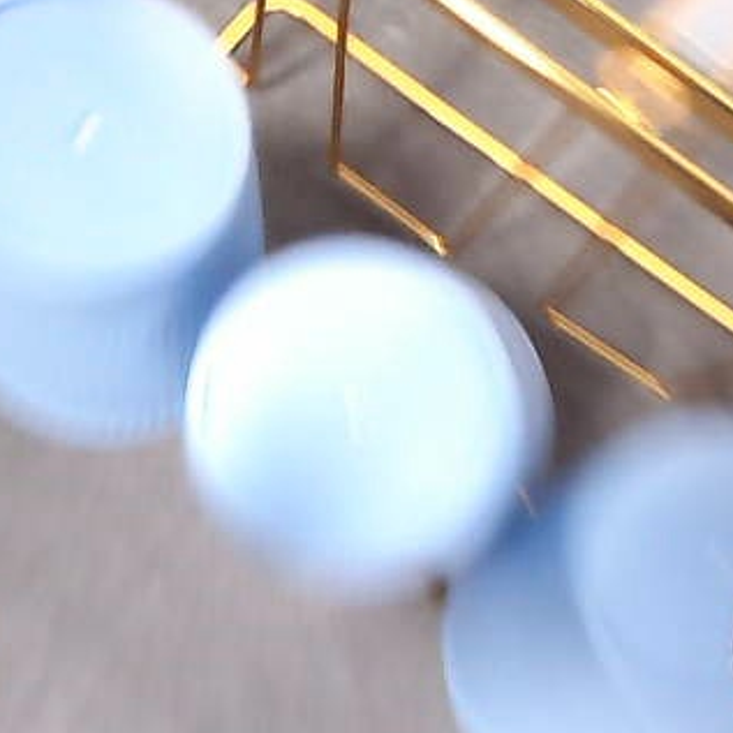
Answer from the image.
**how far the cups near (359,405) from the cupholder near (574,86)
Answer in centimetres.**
Roughly 6.1 cm

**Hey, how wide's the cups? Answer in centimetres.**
Roughly 6.0 cm

